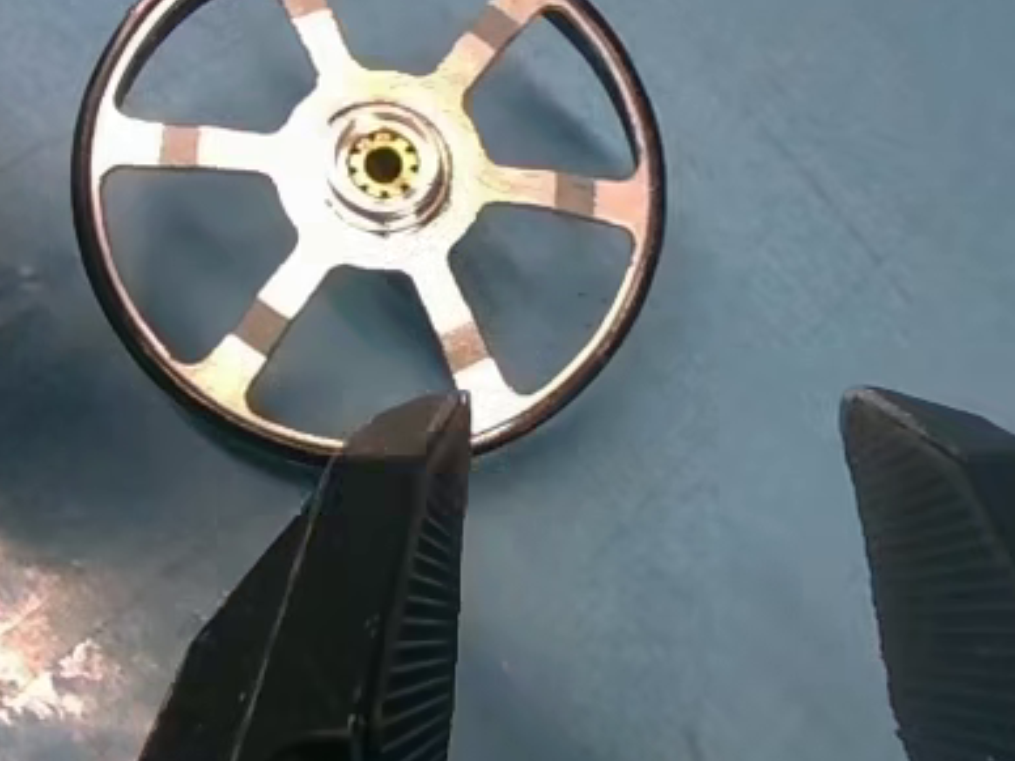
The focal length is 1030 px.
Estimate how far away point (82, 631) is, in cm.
13.7
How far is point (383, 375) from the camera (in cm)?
16.1
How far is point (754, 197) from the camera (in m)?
0.195
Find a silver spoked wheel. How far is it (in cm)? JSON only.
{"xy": [380, 168], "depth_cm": 14.6}
